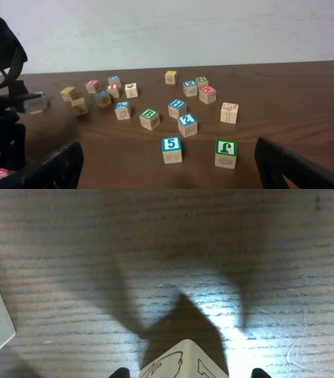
Tell me the distance from the viewpoint to the spot at pixel <273, 327>.
10.4 cm
How far does the camera sit from the small cube @ <181, 372>?
9.3 cm
5.1 cm — is the spot at pixel <284, 293> closer than that to the camera? Return a boolean.
False
Give the 3D distance separating the small cube @ <181, 372> and the spot at pixel <45, 285>.
6.1 cm
What's the camera depth reading for the spot at pixel <45, 285>?
10.7 cm
Given 7.6 cm, is the spot at pixel <129, 337> nearer the camera than that? Return a boolean.
False
From the camera's viewpoint, is the spot at pixel <143, 297> closer in than the spot at pixel <11, 375>? Return a boolean.
True
